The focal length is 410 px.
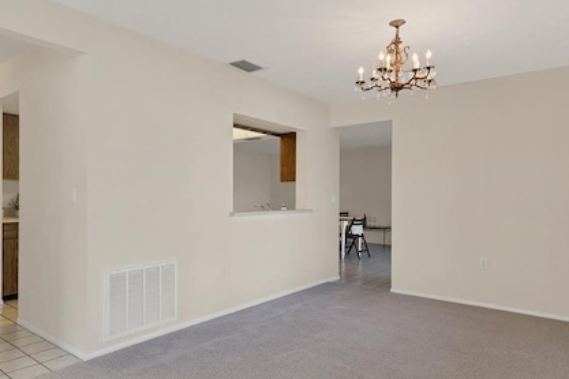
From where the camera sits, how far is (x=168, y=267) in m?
3.50

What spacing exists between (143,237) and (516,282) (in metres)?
3.82

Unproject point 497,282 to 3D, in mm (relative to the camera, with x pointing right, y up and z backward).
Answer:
(2285, -1014, -4585)

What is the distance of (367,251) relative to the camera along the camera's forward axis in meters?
8.42

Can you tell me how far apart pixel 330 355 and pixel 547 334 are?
2.08m

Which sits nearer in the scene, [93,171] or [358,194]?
[93,171]

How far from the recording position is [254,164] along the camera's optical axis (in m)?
11.5

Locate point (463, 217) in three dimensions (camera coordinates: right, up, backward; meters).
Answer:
(2.02, -0.32, -4.81)

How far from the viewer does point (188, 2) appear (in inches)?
110

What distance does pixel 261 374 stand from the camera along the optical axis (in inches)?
108

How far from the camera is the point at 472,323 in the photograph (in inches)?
158

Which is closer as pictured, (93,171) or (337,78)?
(93,171)

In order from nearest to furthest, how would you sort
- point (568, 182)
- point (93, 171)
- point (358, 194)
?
point (93, 171) < point (568, 182) < point (358, 194)

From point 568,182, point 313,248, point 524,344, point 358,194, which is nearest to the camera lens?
point 524,344

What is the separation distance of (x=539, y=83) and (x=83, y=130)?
14.3 ft

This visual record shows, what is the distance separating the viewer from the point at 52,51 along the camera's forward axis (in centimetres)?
321

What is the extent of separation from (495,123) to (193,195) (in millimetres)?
3327

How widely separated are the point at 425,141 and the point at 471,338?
2.38 m

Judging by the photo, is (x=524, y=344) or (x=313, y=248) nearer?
(x=524, y=344)

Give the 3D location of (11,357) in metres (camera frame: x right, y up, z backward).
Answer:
(-2.01, -1.24, -2.86)

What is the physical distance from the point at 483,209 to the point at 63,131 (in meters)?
4.27

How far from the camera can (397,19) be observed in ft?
10.2

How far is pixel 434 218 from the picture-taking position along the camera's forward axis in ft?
16.4
